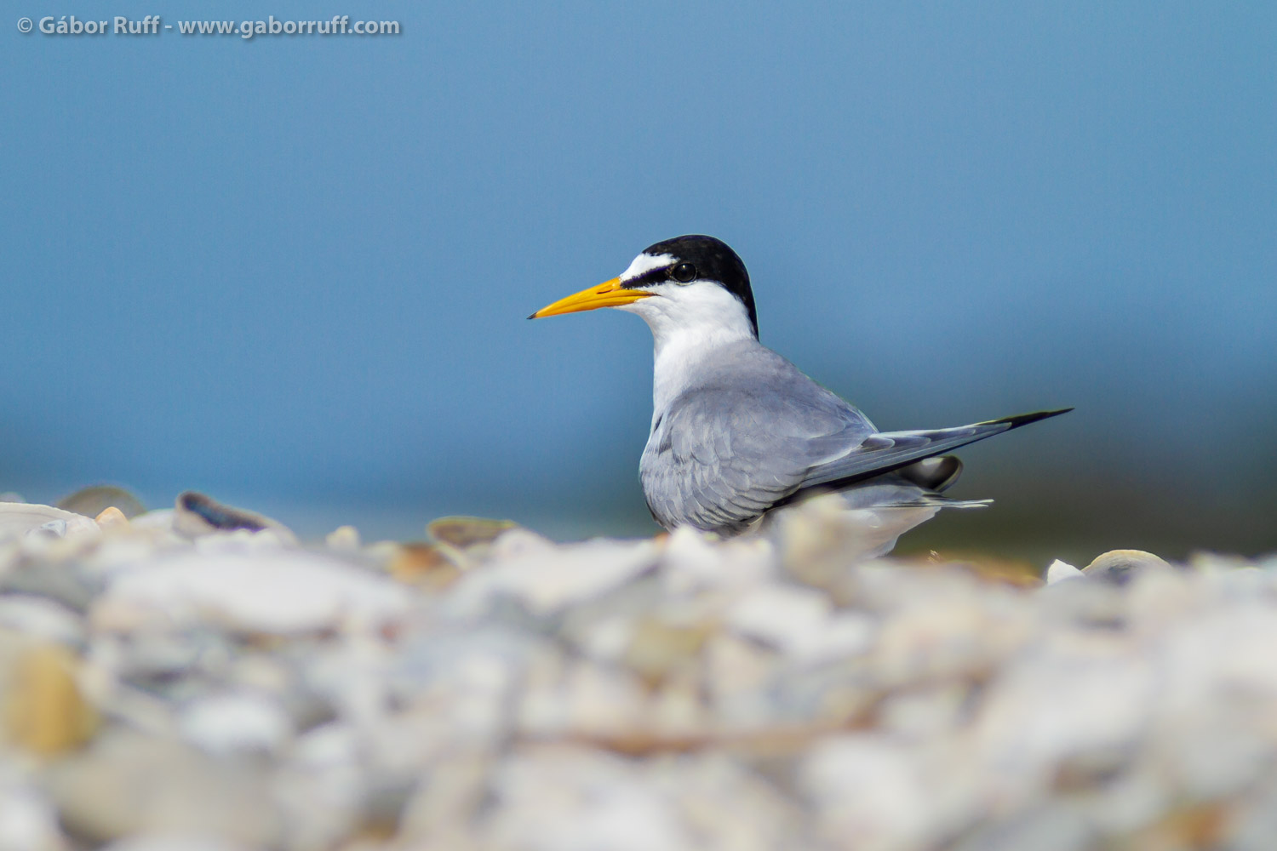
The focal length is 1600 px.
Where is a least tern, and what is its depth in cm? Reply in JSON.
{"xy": [758, 411], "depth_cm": 44.5}
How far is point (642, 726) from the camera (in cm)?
26.8
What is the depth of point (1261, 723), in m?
0.255
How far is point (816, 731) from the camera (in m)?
0.265
